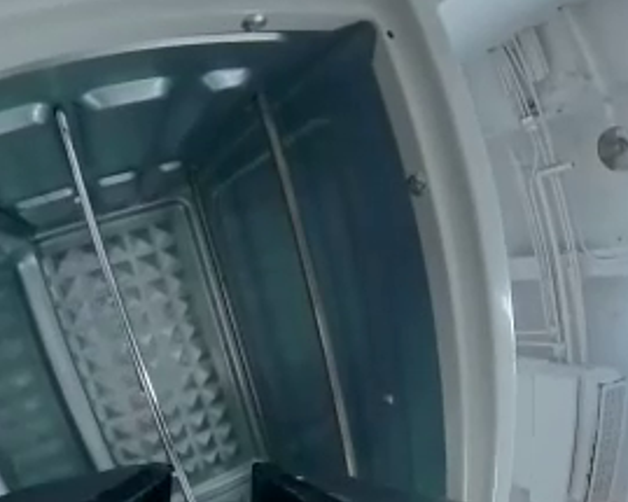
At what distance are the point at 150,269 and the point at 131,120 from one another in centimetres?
19.8

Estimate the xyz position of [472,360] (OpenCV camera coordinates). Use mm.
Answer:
(61, 40, 131)

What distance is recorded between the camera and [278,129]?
169 mm

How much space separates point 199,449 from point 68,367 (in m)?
0.164

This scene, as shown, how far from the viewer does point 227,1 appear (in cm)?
8.5

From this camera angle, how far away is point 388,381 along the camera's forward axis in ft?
0.527

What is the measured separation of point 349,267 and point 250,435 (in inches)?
11.09

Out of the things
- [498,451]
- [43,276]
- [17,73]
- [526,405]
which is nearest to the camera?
[17,73]

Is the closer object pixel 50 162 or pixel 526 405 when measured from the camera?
pixel 50 162

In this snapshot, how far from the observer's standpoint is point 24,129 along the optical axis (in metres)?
0.088

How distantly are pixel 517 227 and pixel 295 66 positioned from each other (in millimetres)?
2459

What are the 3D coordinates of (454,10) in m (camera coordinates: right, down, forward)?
(0.624, -0.989, 1.360)

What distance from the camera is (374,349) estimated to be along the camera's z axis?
0.537 feet

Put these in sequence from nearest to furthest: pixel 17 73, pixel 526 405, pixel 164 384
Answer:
pixel 17 73
pixel 164 384
pixel 526 405

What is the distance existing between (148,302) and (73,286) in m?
0.069

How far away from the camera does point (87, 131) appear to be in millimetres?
111

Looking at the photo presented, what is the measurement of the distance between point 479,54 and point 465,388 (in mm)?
2377

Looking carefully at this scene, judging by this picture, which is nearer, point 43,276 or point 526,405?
point 43,276

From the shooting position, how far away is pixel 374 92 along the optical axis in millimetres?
126

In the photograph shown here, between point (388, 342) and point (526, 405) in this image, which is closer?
point (388, 342)

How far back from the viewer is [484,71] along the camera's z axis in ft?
6.641

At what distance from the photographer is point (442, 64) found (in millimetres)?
120

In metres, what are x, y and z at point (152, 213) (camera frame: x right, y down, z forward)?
(-0.144, -0.036, 0.296)
